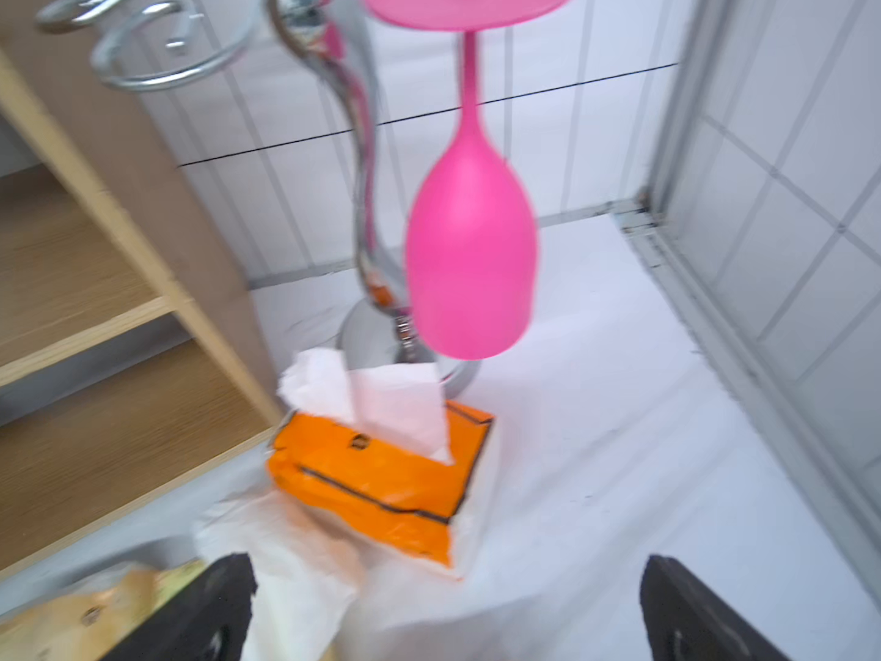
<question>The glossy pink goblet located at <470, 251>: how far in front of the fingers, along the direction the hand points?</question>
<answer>138 millimeters</answer>
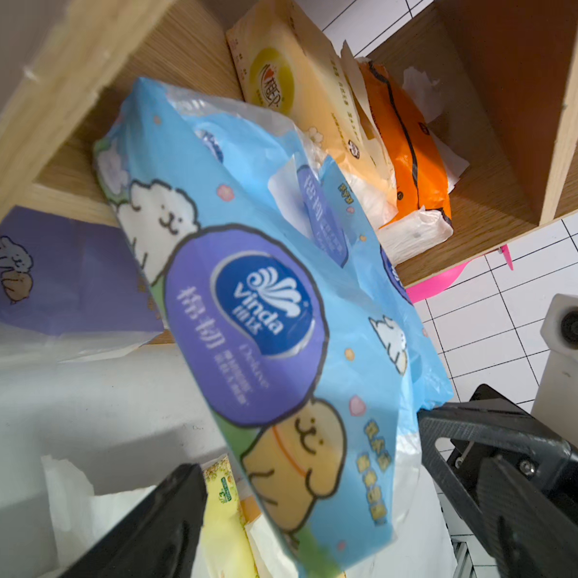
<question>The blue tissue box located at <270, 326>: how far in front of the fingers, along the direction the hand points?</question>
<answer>8 millimeters</answer>
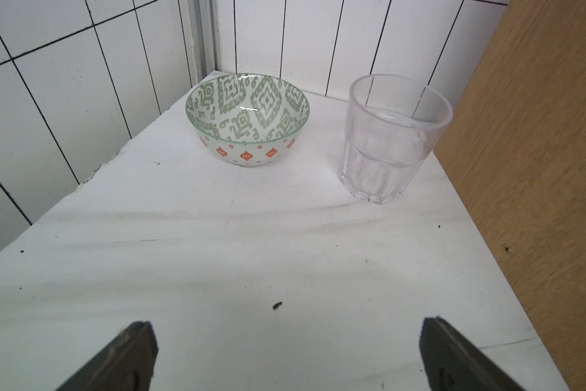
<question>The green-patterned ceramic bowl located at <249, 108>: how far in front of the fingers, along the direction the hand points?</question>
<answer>254 millimeters</answer>
